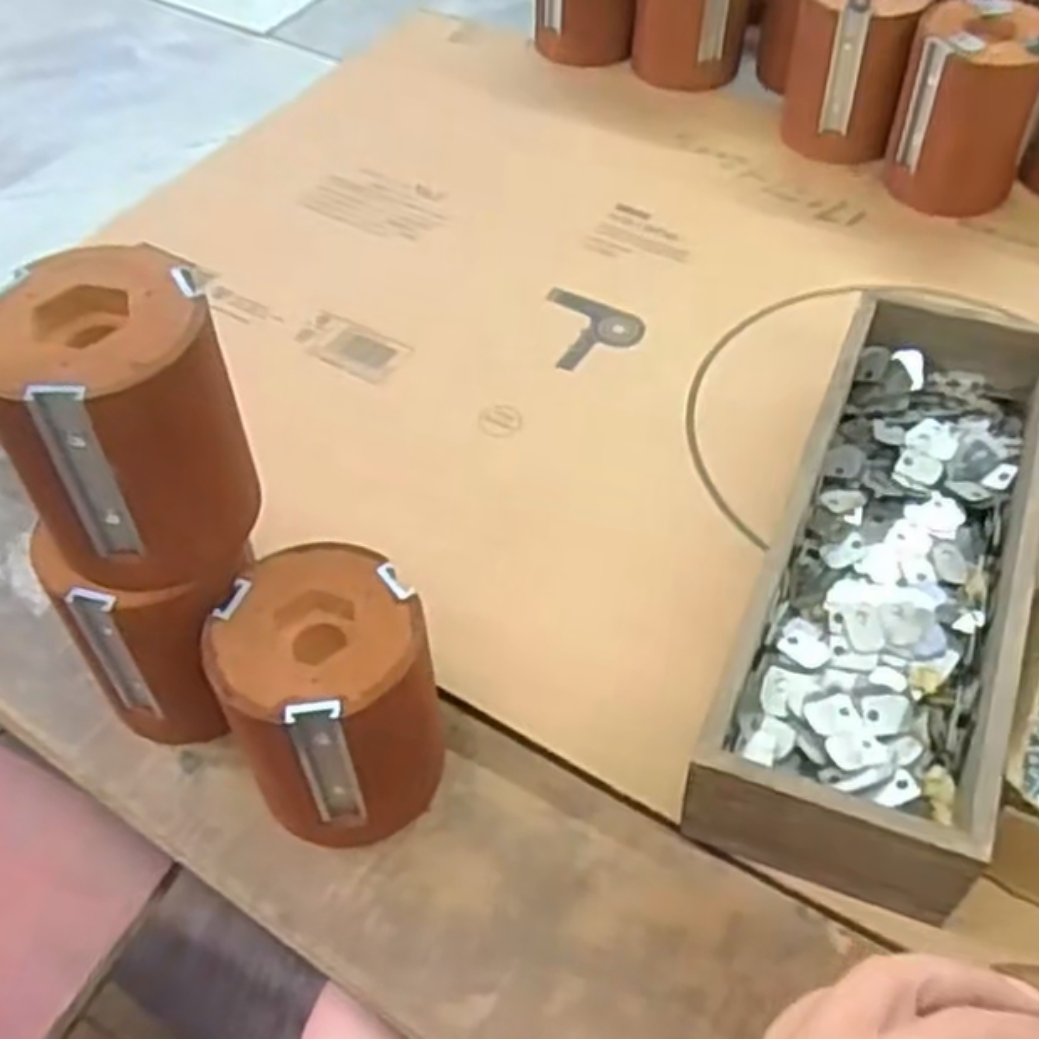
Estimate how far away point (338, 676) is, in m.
0.39
